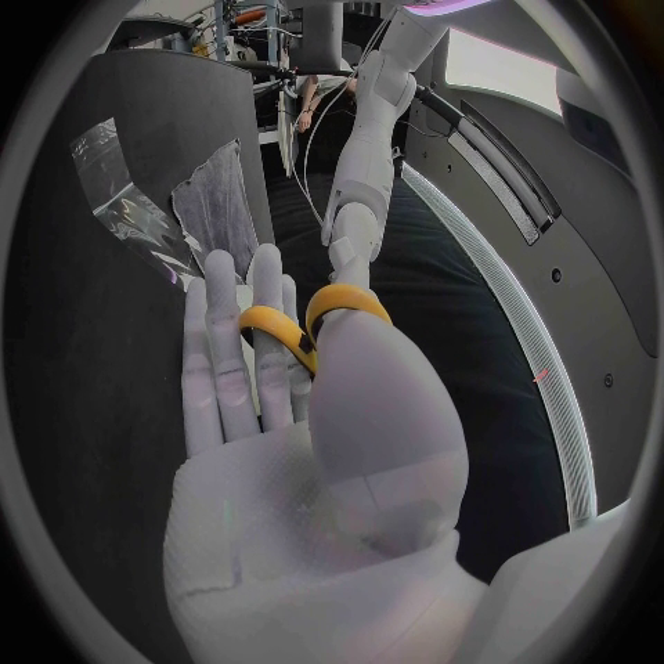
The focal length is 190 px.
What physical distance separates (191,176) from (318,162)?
2.59m

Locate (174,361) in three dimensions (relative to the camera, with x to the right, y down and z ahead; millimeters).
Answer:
(-207, 34, 202)

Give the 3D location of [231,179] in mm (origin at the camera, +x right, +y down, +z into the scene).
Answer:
(-223, -283, 345)

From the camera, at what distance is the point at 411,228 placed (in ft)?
5.24

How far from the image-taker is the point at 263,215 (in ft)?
2.00

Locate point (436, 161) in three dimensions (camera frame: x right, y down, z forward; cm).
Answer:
(124.4, -154.8, 156.7)

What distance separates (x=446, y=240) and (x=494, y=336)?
36.32 inches

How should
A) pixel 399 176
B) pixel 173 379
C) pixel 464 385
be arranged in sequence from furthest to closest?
pixel 399 176 → pixel 464 385 → pixel 173 379

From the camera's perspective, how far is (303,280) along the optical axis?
1197 mm

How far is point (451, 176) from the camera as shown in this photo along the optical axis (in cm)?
141.4

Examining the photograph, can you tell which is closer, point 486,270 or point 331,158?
point 486,270

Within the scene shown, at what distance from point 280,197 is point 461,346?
2079mm

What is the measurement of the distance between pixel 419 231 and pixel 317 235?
1.00 metres

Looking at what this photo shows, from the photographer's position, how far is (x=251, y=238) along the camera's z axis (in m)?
0.48

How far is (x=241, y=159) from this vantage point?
1.273 ft

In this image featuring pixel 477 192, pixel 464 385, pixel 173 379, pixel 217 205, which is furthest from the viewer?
pixel 477 192

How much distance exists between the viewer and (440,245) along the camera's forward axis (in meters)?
1.49

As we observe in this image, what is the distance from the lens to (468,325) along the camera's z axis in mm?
1073

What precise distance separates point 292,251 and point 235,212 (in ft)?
3.29

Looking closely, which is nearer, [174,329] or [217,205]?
[174,329]

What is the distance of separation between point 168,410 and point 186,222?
0.22m

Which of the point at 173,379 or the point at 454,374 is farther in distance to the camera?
the point at 454,374

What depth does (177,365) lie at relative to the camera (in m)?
0.21
